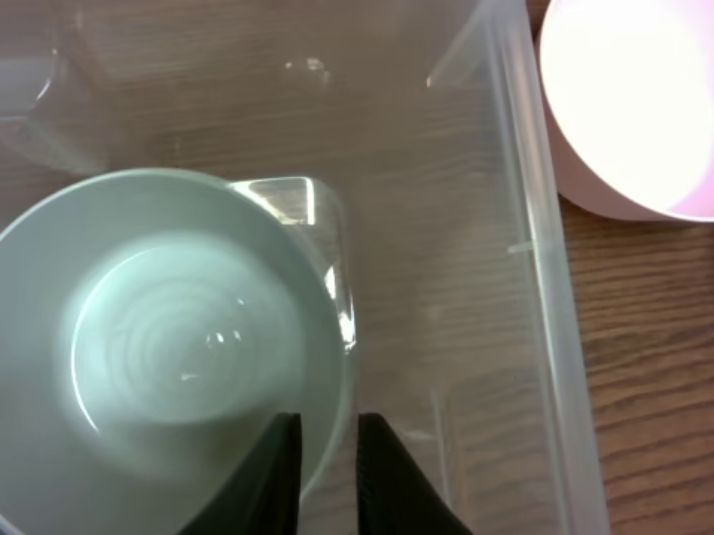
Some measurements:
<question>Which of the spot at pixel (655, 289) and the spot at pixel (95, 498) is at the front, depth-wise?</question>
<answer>the spot at pixel (95, 498)</answer>
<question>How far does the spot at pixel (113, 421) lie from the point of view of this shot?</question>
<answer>16.1 centimetres</answer>
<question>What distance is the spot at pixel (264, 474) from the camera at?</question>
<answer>6.7 centimetres</answer>
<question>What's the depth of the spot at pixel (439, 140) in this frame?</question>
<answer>22.6 centimetres</answer>
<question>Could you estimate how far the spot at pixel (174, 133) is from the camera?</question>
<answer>20.9 centimetres</answer>
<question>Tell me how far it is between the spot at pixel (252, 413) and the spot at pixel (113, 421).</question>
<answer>4.8 centimetres</answer>
